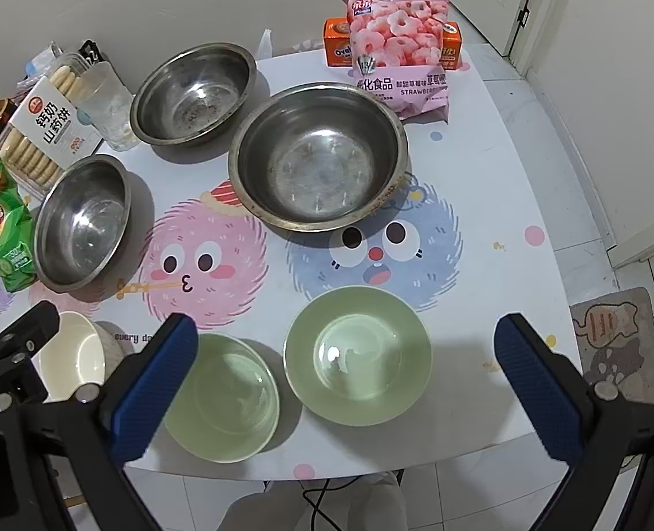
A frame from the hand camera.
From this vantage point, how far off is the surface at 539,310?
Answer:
Approximately 12.7 inches
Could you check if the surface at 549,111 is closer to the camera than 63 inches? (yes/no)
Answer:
Yes
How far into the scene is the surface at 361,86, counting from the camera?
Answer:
Approximately 14.3 inches
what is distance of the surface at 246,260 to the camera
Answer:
Approximately 14.6 inches
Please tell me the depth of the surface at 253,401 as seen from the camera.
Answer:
Approximately 13.0 inches
